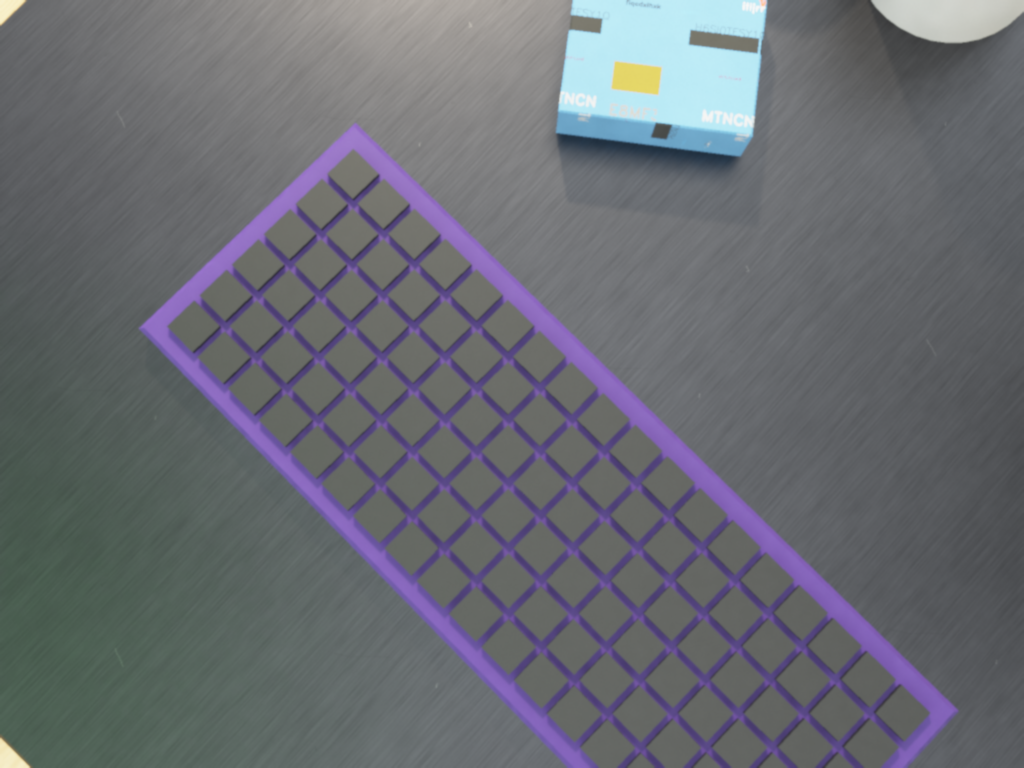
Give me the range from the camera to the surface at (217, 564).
19.2 in
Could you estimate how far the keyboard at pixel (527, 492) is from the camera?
18.7 in
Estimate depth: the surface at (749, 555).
18.6 in
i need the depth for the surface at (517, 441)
18.8 in
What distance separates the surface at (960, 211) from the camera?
20.0 in
